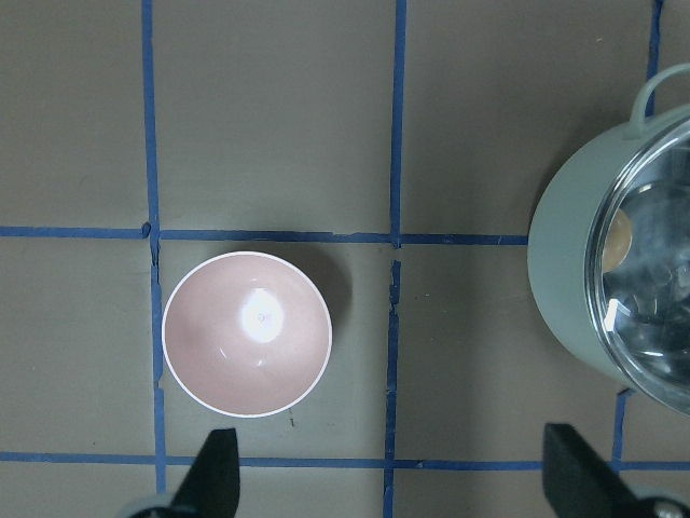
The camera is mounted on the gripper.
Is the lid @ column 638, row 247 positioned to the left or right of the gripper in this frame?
right
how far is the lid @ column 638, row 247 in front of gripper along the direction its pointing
30 cm
